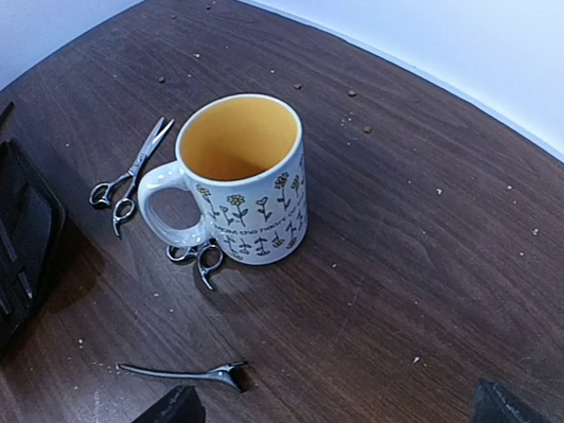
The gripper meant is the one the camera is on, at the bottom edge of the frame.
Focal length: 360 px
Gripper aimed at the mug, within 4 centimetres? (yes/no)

No

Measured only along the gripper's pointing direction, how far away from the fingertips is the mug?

21.4 centimetres

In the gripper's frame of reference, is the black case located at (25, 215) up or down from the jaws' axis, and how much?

Down: 3.1 centimetres

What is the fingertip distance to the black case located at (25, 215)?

39.9 centimetres

